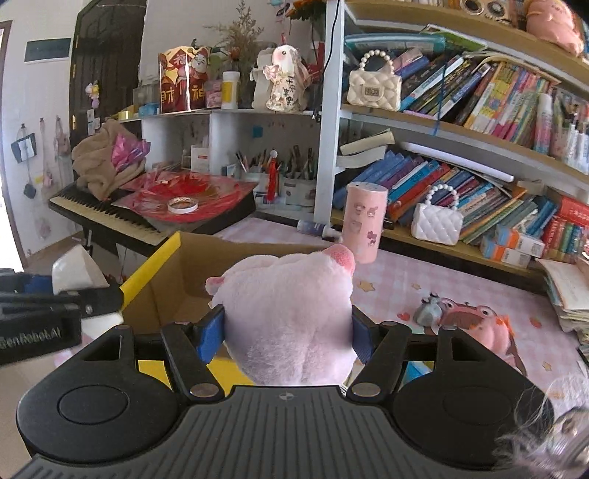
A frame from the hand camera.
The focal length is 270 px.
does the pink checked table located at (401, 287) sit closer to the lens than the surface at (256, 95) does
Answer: Yes
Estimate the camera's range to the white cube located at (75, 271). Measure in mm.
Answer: About 141 mm
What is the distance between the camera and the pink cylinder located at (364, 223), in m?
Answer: About 0.544 m
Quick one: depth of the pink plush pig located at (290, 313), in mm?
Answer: About 112 mm
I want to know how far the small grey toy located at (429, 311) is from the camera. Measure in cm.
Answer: About 38.9 cm
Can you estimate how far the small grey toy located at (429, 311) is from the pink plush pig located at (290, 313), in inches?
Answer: About 14.5 in
